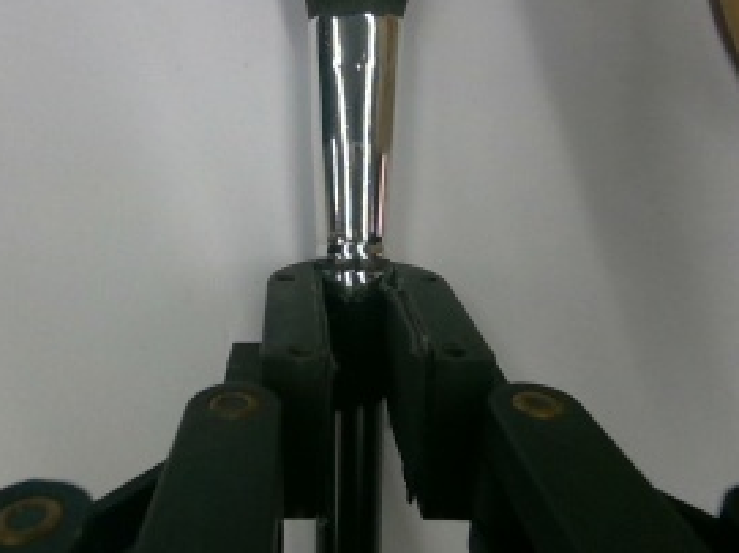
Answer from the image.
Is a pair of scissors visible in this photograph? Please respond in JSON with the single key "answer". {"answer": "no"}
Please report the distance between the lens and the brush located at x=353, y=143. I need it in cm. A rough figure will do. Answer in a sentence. I'd say 8 centimetres.
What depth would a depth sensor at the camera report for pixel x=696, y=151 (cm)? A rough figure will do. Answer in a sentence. I'd estimate 11 centimetres.
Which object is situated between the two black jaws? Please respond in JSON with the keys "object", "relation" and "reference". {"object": "brush with a shiny silver collar", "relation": "between", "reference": "the two black jaws"}
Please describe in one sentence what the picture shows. A black mechanical gripper is closed around a brush with a shiny silver metal collar, seen against a plain pale grey surface.
